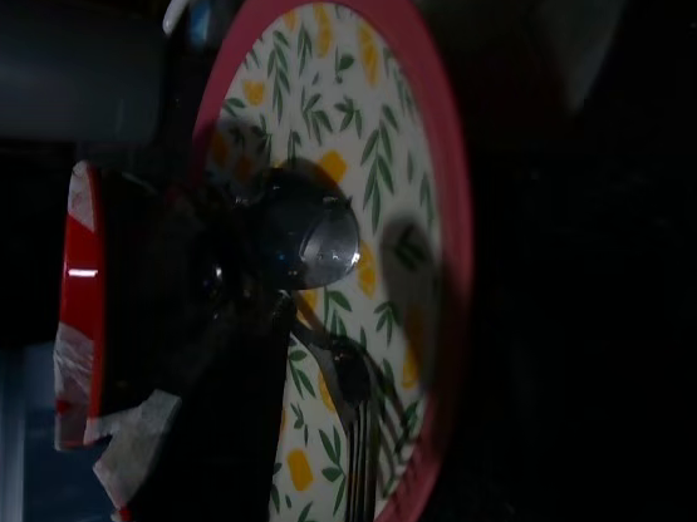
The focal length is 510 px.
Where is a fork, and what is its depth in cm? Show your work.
Pixel: (344, 364)
Opposite edges: (330, 336), (374, 515)
Span in the image = √((374 - 330)² + (515 - 336)²) = 184 px
True span ≈ 4.8 cm
Depth = focal length · true span / span in the image = 510 · 4.8 / 184 = 13.3 cm
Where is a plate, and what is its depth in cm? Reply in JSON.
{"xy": [327, 83], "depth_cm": 17.1}
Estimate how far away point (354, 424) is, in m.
0.125
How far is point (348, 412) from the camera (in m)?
0.128
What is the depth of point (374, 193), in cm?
15.4
